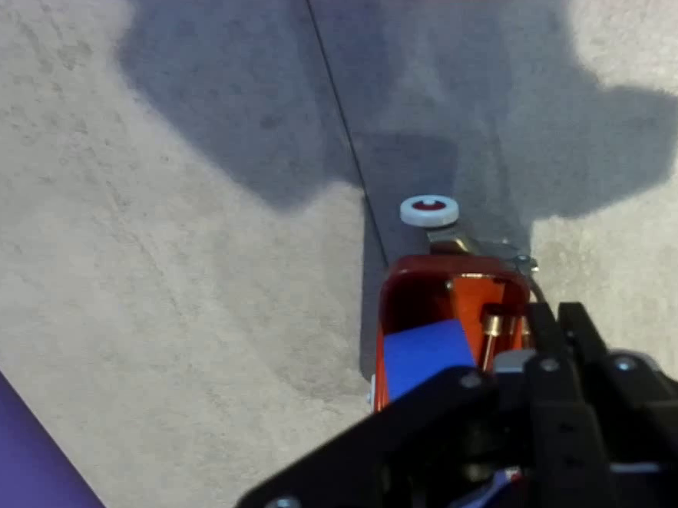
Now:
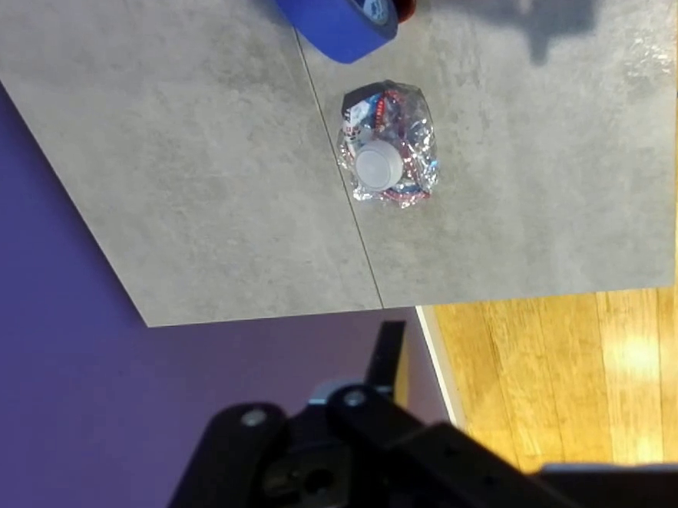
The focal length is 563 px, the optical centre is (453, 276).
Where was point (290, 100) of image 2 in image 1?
hidden
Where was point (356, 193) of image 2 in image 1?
out of view
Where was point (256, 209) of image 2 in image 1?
out of view
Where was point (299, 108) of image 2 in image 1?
hidden
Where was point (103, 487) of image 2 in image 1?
out of view
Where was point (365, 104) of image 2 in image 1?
hidden
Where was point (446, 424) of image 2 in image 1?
on the gripper
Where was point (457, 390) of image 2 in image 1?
hidden
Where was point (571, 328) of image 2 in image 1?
hidden
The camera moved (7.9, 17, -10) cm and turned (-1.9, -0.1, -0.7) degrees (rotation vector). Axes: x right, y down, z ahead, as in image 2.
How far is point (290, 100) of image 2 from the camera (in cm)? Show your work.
In image 1: hidden, so can't triangulate
Depth ≈ 37.3 cm
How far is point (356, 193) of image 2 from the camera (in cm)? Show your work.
In image 1: out of view, so can't triangulate
Depth ≈ 39.9 cm
